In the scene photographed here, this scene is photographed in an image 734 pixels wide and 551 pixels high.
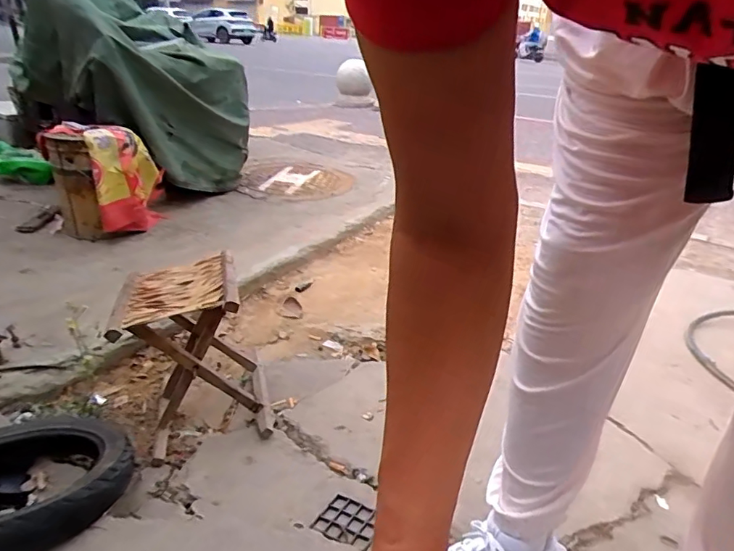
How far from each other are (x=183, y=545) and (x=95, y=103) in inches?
68.02

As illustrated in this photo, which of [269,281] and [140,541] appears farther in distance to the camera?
[269,281]

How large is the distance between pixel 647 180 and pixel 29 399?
1141 millimetres

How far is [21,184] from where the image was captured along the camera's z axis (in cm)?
161.8

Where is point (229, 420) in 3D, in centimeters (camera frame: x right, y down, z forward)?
(-29.3, 31.0, 105.1)

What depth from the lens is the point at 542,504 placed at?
605 mm

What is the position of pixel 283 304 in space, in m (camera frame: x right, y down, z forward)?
(-0.260, 0.092, 1.540)

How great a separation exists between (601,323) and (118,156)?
162.1cm

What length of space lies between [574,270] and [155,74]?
2.395 m

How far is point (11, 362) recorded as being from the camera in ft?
3.458

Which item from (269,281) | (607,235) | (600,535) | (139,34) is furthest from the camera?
(139,34)

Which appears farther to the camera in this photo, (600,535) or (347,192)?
(347,192)

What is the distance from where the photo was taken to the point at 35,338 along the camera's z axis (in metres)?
1.087

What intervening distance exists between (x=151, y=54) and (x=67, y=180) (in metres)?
0.670

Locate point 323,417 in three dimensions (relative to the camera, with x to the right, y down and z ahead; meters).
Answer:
(-0.094, 0.302, 1.050)

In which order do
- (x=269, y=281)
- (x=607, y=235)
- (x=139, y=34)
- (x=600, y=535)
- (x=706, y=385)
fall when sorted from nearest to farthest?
(x=607, y=235), (x=600, y=535), (x=706, y=385), (x=269, y=281), (x=139, y=34)

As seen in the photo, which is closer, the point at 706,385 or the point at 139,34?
the point at 706,385

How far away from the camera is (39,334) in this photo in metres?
1.091

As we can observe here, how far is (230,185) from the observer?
2261mm

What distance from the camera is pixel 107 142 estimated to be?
1604 millimetres

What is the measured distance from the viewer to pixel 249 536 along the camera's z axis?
739mm

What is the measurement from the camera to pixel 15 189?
157.7 centimetres

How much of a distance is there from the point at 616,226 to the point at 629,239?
0.018 metres
